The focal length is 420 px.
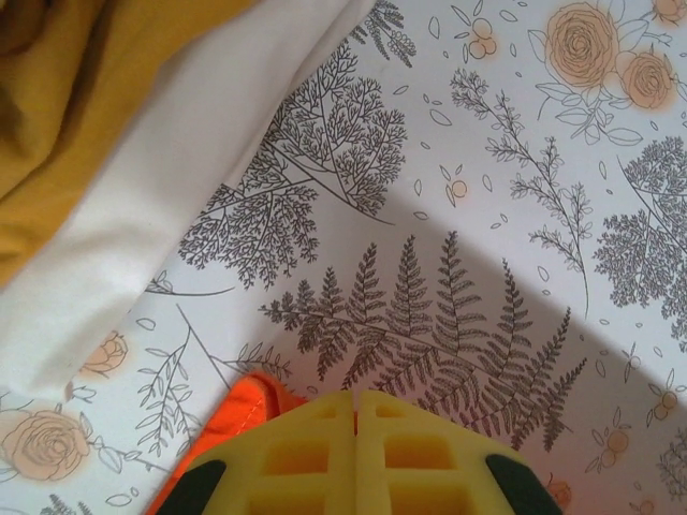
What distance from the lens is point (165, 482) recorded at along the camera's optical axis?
167 millimetres

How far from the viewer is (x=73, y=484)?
0.522 ft

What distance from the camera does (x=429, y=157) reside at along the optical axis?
18.3 centimetres

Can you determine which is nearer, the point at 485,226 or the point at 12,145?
the point at 12,145

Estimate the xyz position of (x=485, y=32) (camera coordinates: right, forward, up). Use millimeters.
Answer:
(62, 186, 101)

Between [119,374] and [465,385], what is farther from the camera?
[465,385]

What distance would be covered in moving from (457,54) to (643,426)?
21.0 cm

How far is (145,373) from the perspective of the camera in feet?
0.533

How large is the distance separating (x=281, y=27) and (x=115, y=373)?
0.139 m

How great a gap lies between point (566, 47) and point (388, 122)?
0.316ft

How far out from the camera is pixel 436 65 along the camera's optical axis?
0.595ft

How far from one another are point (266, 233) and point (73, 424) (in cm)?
10.3

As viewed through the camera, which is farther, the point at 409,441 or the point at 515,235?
the point at 515,235

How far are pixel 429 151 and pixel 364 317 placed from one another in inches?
3.05

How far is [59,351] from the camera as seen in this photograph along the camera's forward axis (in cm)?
12.8

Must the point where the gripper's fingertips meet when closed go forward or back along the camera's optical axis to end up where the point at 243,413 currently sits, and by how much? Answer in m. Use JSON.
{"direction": "forward", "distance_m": 0.075}

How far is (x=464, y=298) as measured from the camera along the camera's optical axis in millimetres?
190

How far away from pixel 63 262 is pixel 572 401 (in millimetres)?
225

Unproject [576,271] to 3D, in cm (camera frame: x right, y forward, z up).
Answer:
(11.2, 20.2, -0.7)

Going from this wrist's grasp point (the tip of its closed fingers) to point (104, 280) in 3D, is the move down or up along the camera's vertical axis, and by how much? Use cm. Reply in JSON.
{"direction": "up", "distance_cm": 2.7}

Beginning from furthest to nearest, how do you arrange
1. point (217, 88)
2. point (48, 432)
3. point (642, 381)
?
1. point (642, 381)
2. point (48, 432)
3. point (217, 88)

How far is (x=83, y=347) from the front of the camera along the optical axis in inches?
5.19

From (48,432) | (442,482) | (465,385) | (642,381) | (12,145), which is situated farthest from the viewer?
(642,381)

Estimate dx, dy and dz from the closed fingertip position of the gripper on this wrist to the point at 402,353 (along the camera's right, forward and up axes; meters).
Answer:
(0.022, 0.091, -0.008)

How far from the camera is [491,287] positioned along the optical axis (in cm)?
19.3

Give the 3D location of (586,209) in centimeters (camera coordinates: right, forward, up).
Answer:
(11.6, 20.2, 2.4)

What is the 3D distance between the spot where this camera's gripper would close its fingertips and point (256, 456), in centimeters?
3.1
